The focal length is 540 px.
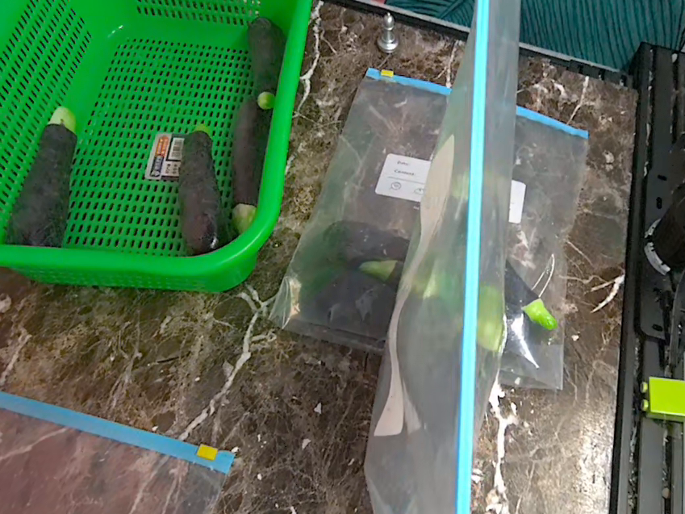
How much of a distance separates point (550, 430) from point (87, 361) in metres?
0.388

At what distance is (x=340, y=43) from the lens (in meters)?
0.686

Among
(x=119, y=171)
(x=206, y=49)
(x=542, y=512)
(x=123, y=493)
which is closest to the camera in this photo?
(x=542, y=512)

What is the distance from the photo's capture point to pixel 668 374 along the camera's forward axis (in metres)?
0.448

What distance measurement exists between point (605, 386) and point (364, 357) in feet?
0.721

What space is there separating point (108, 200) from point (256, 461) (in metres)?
0.278

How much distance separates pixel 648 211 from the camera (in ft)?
1.713

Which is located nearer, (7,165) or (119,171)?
(7,165)

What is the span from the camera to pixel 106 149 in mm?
606

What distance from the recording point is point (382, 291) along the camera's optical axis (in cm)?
47.8

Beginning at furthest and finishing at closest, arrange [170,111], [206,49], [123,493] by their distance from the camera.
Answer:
[206,49] → [170,111] → [123,493]

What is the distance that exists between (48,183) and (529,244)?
43.5 cm

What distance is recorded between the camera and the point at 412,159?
58.5 cm

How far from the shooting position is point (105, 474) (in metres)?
0.449

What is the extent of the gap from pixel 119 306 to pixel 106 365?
5.2cm

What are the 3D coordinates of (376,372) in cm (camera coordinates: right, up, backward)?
(3.2, -9.4, -47.0)

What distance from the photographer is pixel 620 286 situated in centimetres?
49.6

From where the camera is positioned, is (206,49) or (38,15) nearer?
(38,15)

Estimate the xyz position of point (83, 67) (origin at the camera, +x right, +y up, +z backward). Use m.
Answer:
(-0.254, 0.179, -0.653)

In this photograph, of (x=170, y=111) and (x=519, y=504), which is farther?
(x=170, y=111)

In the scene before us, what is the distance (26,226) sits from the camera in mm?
514

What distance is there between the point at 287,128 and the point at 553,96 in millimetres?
336

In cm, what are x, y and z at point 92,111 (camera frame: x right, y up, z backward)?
(-24.1, 13.4, -63.5)
